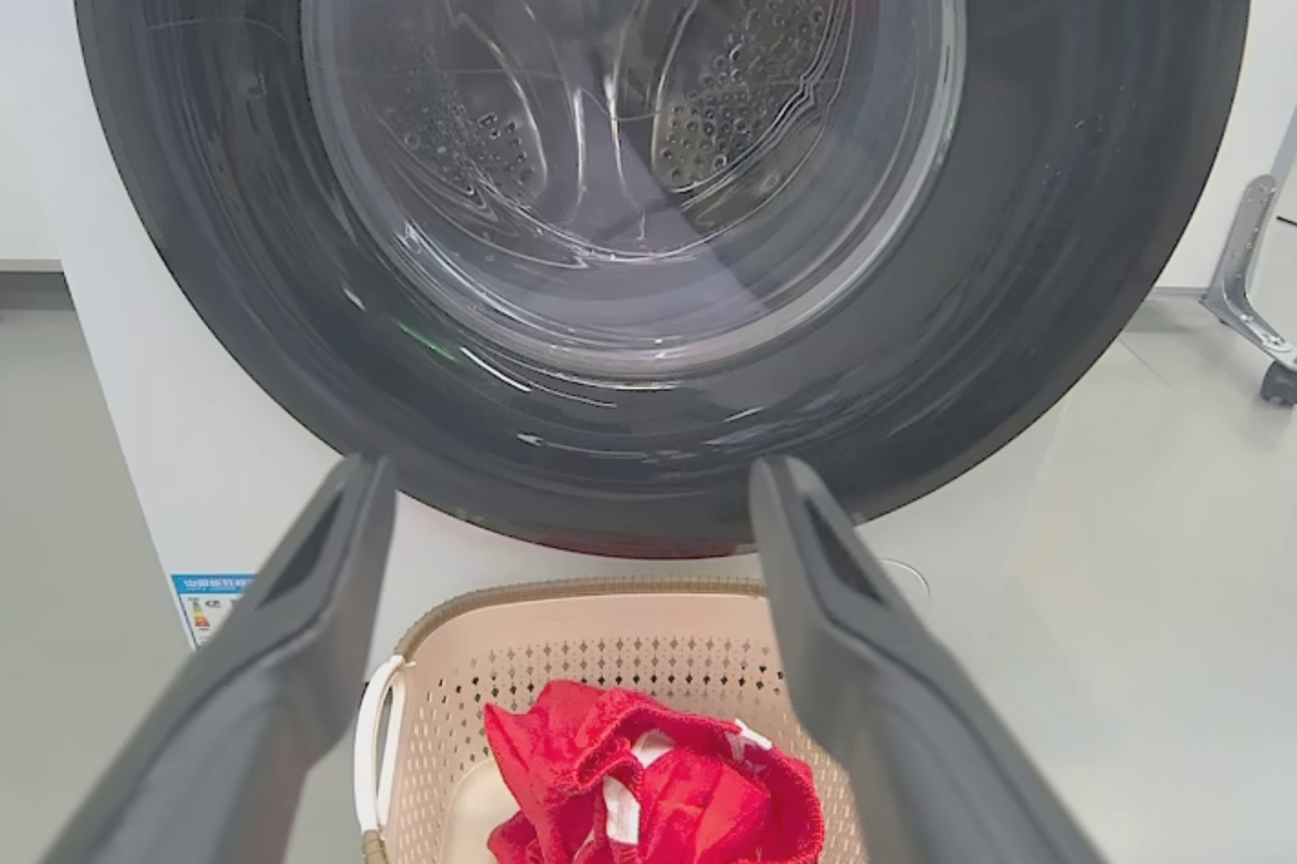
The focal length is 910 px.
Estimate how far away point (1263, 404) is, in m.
1.026
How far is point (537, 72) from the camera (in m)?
0.469
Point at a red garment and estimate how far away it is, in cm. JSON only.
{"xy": [667, 828], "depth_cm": 42.9}
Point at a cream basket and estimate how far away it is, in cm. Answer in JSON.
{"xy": [658, 636], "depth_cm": 57.2}
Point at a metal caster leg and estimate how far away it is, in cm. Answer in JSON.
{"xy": [1226, 302], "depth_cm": 110.7}
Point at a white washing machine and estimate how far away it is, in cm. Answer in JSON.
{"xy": [618, 42], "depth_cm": 46.2}
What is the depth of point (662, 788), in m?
0.440
